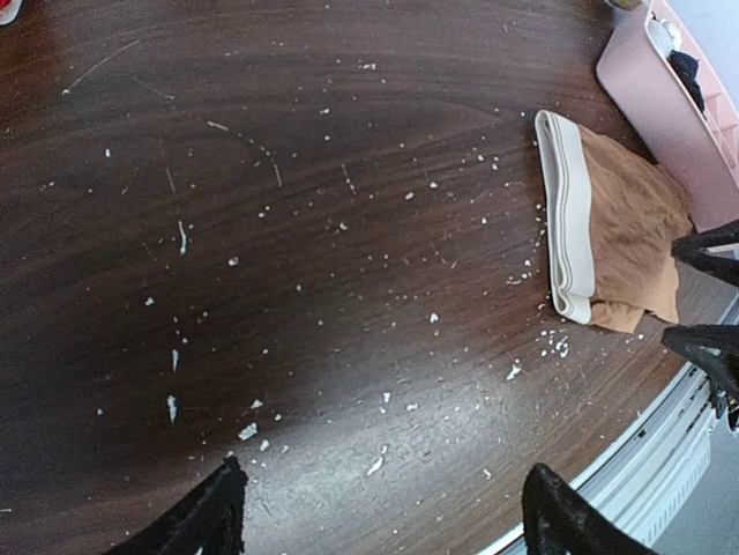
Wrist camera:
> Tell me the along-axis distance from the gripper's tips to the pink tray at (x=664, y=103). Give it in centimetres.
28.4 cm.
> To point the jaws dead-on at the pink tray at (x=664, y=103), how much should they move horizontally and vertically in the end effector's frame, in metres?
Right by 0.282 m, up by 0.134 m.
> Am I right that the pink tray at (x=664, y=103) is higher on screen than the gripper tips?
Yes.
